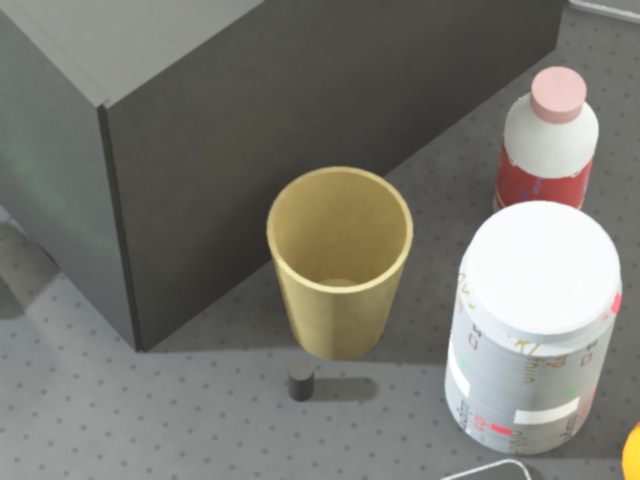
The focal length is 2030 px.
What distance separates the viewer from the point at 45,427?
115.9 centimetres

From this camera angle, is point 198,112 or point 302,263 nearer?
point 198,112

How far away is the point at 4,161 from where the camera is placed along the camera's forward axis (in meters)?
1.161

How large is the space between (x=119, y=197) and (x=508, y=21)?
0.300m

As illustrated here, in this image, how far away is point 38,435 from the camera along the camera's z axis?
1157 mm

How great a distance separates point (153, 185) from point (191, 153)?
0.085 feet

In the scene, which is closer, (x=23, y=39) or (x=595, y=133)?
(x=23, y=39)

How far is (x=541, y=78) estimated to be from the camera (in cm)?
112.8

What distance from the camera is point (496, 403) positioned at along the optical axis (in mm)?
1098

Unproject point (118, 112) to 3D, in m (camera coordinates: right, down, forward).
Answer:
(-0.096, -0.061, 0.969)

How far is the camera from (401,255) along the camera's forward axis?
109.5cm

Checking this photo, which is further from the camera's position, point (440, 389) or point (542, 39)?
point (542, 39)

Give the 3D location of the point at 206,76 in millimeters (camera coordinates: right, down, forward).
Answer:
(-56, -81, 1004)

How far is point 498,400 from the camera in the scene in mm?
1094

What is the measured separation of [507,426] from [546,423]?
0.021 m

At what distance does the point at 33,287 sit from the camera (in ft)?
3.951

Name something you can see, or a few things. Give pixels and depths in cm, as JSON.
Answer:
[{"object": "bottle", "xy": [547, 143], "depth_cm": 113.8}, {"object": "cap", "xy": [300, 379], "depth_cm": 114.3}]

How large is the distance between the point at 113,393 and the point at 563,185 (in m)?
0.285
